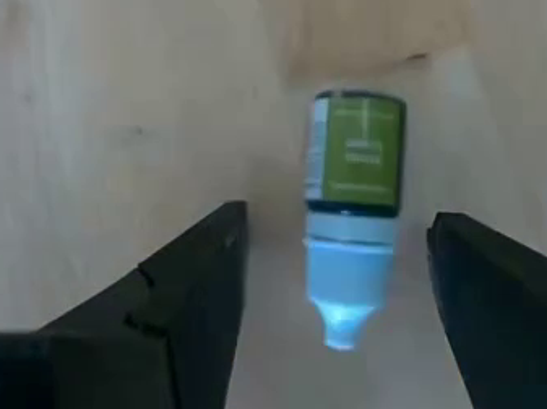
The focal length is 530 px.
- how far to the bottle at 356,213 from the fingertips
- 0.3 in
